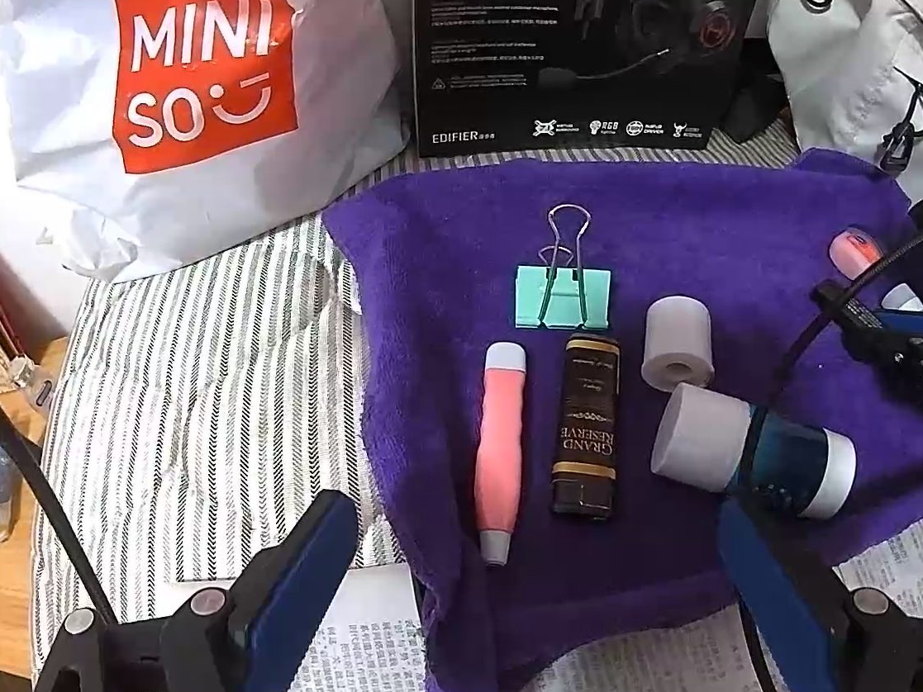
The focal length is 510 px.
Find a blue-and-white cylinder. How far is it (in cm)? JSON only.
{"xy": [754, 459], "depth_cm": 16.4}
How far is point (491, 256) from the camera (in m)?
0.242
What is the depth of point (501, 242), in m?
0.245
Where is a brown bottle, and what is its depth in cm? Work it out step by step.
Position in the image: (587, 426)
Opposite edges: (558, 426), (616, 427)
Span in pixels = sqrt((616 - 558)^2 + (427 - 426)^2) = 58 px
True span ≈ 2.2 cm
Distance from the camera = focal length * true span / span in pixels = 510 * 2.2 / 58 = 19.3 cm
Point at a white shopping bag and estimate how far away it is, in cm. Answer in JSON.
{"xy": [192, 34], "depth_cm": 12.9}
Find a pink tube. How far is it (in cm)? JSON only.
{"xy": [502, 447], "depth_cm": 18.1}
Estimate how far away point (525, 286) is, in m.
0.220
